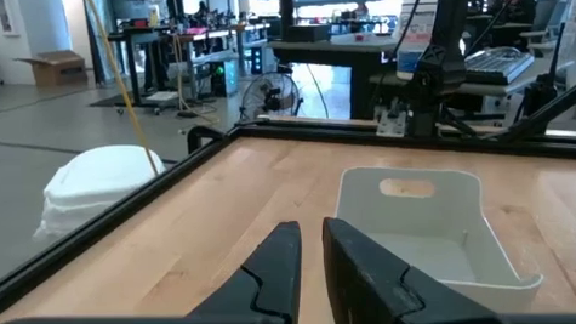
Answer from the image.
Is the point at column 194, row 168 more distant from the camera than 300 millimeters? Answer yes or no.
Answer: yes
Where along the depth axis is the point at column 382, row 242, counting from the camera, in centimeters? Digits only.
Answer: 44.2
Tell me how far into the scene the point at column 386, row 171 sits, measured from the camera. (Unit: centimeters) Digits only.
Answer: 42.9
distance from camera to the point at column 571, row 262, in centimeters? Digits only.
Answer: 40.6
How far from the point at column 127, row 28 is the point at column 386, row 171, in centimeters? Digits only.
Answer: 417.0
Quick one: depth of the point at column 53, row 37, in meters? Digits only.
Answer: 5.567
